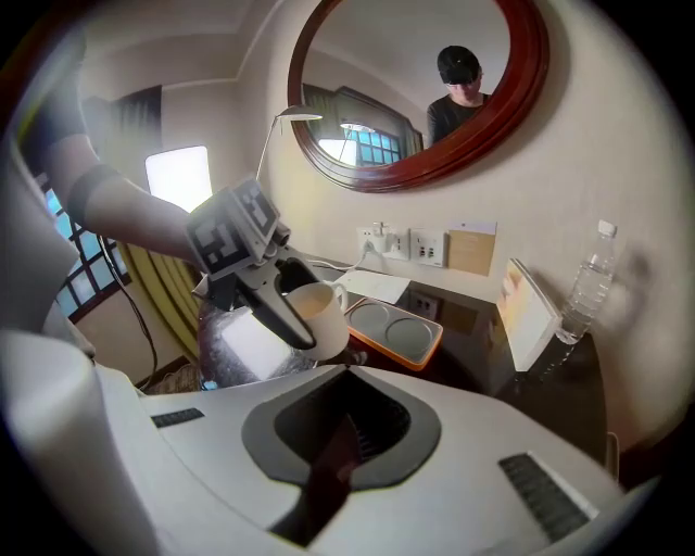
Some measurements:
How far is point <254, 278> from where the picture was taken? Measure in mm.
147
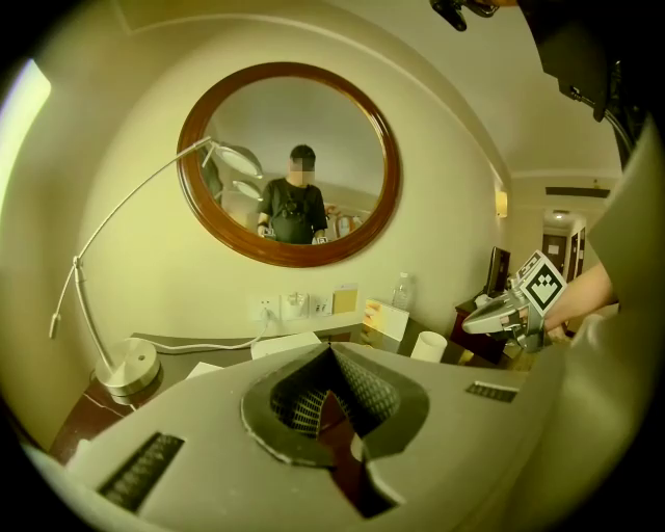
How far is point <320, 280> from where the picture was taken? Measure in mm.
538
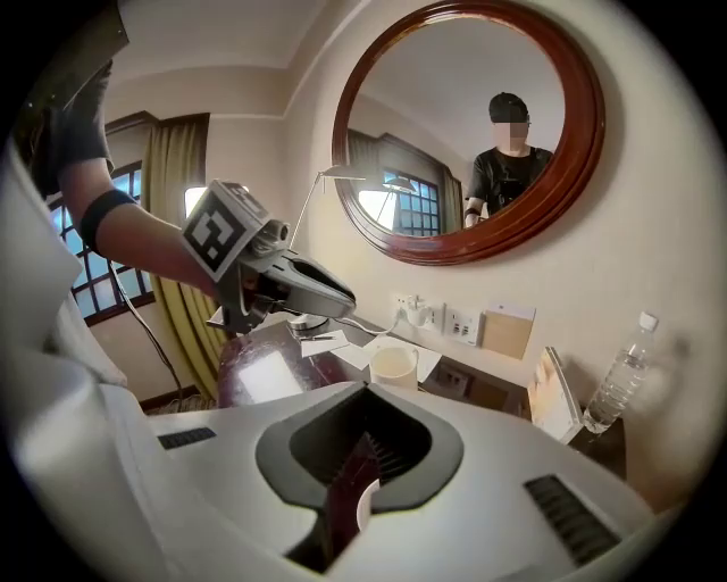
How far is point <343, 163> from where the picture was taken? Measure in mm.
553
